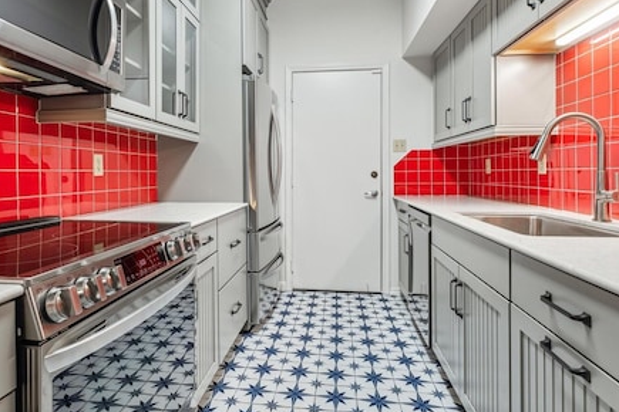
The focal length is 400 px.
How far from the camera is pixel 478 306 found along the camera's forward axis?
1577 millimetres

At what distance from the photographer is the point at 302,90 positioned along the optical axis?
346 cm

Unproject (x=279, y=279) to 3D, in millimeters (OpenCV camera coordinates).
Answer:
(-265, 610, 3483)

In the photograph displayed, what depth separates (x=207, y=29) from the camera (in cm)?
249

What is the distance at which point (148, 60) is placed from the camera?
1.79 metres

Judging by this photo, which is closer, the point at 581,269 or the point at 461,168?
the point at 581,269

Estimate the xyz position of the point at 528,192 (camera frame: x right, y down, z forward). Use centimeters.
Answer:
(127, -9, 247)

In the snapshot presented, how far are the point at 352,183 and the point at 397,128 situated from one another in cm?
60

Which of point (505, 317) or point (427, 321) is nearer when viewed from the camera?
point (505, 317)

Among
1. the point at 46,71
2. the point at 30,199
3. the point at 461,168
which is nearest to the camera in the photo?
the point at 46,71

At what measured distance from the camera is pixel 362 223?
11.6 ft

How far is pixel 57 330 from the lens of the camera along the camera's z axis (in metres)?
0.79

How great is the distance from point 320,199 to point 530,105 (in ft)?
5.88

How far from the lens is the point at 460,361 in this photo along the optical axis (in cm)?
182

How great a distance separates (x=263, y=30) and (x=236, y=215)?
5.60 feet

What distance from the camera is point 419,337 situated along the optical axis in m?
2.66

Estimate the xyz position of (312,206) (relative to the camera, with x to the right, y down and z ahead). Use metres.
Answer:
(0.01, 0.00, 3.55)

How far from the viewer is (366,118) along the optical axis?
3458mm

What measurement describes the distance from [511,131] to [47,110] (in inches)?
85.3

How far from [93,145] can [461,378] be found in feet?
6.39

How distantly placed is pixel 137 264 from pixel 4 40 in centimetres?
65

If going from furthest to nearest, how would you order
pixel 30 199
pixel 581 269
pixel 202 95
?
pixel 202 95 > pixel 30 199 > pixel 581 269

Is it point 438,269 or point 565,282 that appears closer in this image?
point 565,282
